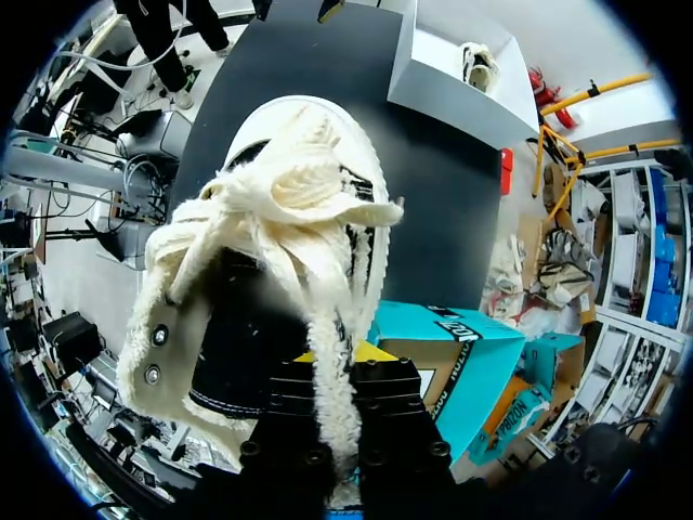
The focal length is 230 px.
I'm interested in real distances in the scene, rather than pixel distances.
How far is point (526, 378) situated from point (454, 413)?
4.238 feet

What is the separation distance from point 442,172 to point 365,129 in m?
0.172

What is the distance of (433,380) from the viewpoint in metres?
0.447

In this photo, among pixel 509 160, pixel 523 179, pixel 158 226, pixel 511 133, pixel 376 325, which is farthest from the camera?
pixel 523 179

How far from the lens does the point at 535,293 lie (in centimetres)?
122.3

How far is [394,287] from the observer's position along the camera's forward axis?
0.414m

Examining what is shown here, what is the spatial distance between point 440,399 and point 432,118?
2.100ft

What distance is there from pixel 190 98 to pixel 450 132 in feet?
4.933

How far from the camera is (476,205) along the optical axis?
42.1 centimetres

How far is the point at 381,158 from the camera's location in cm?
38.9

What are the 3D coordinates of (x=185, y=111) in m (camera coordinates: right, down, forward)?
(-1.020, -0.922, 0.940)

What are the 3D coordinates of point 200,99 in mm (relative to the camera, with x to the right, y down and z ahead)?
(-921, -993, 949)

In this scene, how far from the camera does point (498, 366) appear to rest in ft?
1.091

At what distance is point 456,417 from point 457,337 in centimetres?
29.5

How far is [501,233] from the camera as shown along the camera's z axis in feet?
4.080

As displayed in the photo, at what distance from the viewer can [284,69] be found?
1.126 ft

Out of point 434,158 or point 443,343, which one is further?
point 443,343

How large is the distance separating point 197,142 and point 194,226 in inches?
16.34

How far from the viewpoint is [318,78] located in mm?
355

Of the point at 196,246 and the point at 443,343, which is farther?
the point at 443,343

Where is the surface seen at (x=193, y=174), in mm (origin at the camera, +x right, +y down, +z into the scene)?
(-297, -159, 347)

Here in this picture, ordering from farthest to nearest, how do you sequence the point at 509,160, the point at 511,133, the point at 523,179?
1. the point at 523,179
2. the point at 509,160
3. the point at 511,133

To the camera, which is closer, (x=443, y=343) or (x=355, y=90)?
(x=355, y=90)
